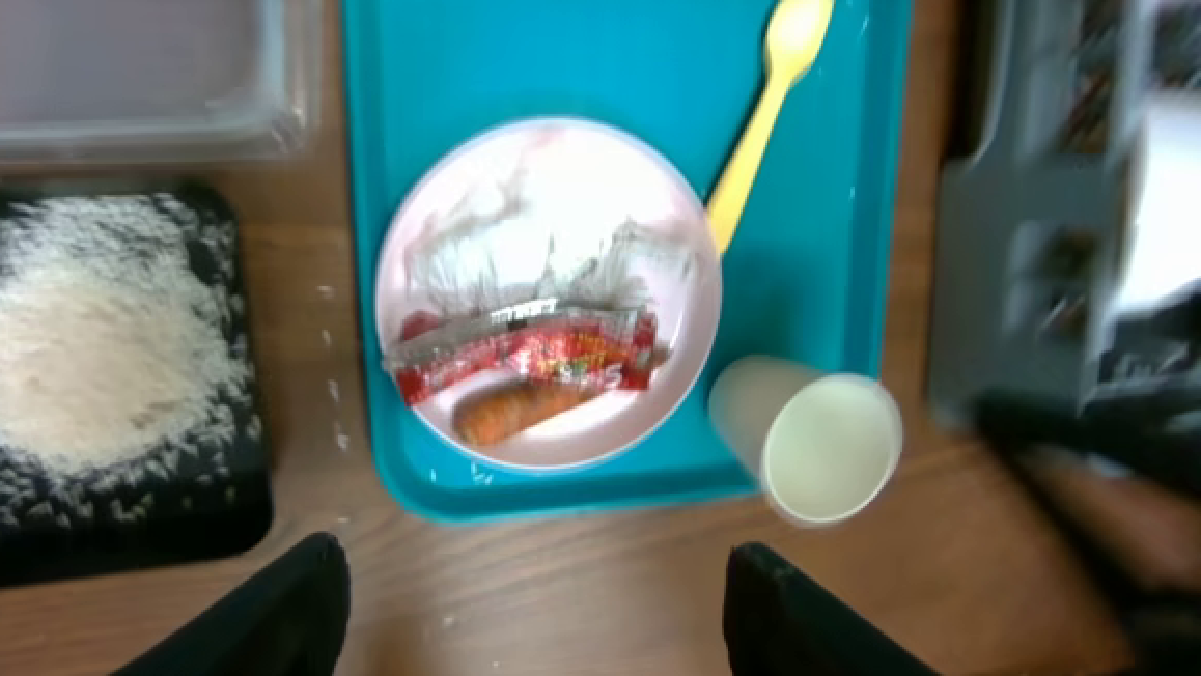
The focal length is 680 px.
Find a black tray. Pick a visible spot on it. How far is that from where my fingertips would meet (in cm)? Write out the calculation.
Where the fingertips would meet: at (532, 567), depth ≈ 9.5 cm
Black tray: at (81, 525), depth ≈ 34.9 cm
Forward = object depth - fingertip depth = 34.9 - 9.5 = 25.4 cm
Right of the fingertips ≈ -23.8 cm
Down from the fingertips ≈ 6.9 cm
Straight-line distance = √(forward² + right² + down²) = √(25.4² + (-23.8)² + 6.9²) = 35.5 cm
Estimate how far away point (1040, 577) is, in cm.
49.2
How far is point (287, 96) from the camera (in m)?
0.326
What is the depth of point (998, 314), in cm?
38.3
